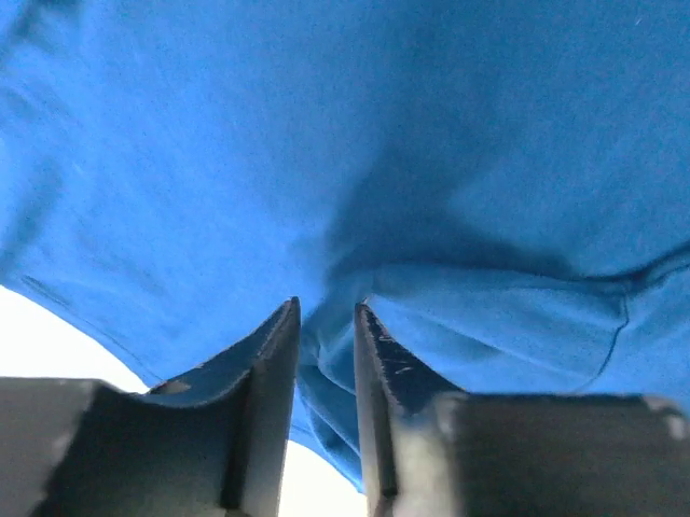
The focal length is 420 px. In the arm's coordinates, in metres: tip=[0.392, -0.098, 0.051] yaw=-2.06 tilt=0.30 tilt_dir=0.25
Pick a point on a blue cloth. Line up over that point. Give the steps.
Blue cloth: pixel (431, 162)
Where the gripper would land: (348, 249)
Gap right in the image ~ 0.029 m
Gap up in the image ~ 0.044 m
Image right, in the arm's axes = (cos(yaw), sin(yaw)) = (cos(-2.06), sin(-2.06)) = (-0.470, -0.883)
Image up, in the arm's axes = (-sin(yaw), cos(yaw)) = (0.883, -0.470)
Move = gap right * image right + gap up * image up = 0.029 * (-0.470, -0.883) + 0.044 * (0.883, -0.470) = (0.025, -0.046) m
New position = tip + move = (0.392, -0.098) + (0.025, -0.046) = (0.417, -0.144) m
Length of the move = sqrt(0.025**2 + (-0.046)**2) = 0.052 m
Already lined up (within 0.02 m)? 0.052 >= 0.02, so no
